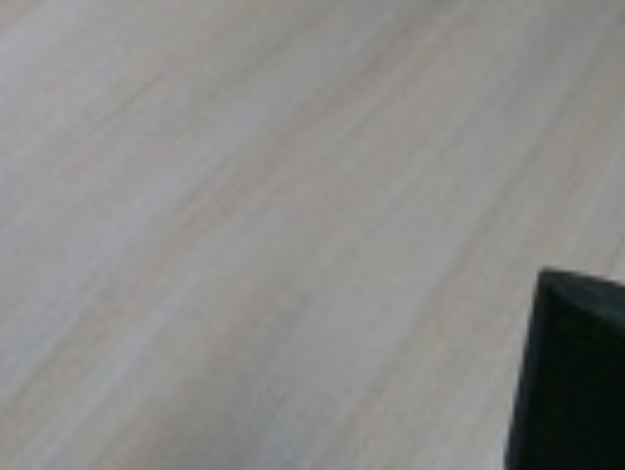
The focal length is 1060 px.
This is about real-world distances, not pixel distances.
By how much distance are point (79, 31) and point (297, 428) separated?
78mm

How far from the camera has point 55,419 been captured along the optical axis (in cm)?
14.2

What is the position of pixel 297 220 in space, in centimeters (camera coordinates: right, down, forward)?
(-0.3, -0.2, 17.8)

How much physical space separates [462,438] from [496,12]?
0.095 m

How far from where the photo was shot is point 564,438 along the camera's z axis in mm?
89

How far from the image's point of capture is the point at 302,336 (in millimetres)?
166

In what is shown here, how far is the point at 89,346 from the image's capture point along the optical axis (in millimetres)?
150

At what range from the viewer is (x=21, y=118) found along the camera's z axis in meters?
0.167

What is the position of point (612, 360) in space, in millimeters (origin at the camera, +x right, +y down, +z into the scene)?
(21, 9, 83)

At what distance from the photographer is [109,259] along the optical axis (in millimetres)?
160

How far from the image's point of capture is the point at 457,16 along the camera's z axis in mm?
220

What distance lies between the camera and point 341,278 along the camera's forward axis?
0.174 m

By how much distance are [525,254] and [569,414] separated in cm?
10.7

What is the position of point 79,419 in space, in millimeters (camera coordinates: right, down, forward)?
(-32, 26, 144)

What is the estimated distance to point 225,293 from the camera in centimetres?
16.5

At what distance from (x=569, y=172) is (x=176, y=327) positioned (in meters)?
0.085
